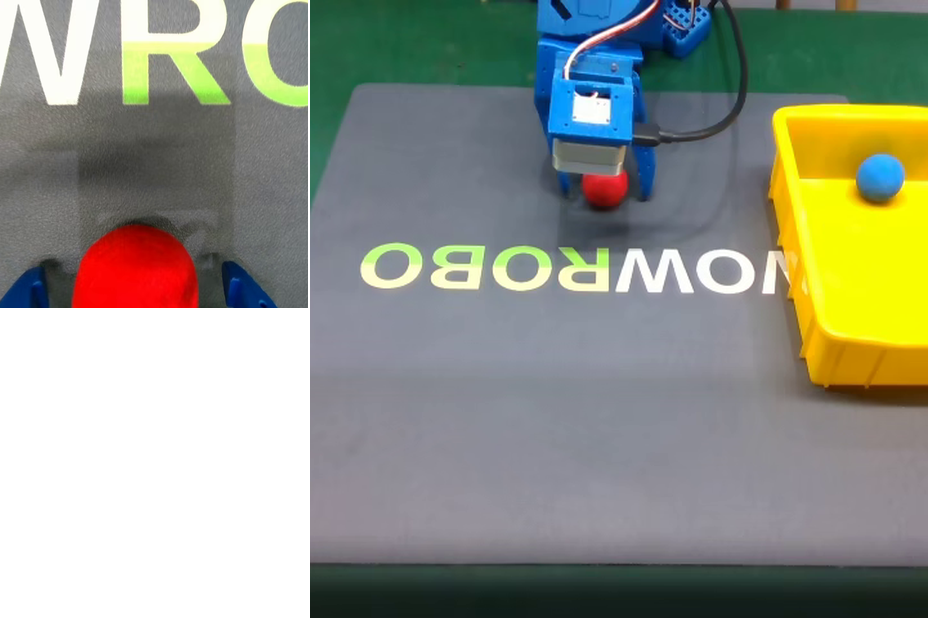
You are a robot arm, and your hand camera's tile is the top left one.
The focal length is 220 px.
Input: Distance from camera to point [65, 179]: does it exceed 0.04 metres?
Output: yep
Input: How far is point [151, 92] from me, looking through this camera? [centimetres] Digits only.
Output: 7.9
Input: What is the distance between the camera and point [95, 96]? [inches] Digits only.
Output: 3.1
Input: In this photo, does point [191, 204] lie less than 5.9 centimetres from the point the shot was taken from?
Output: nope
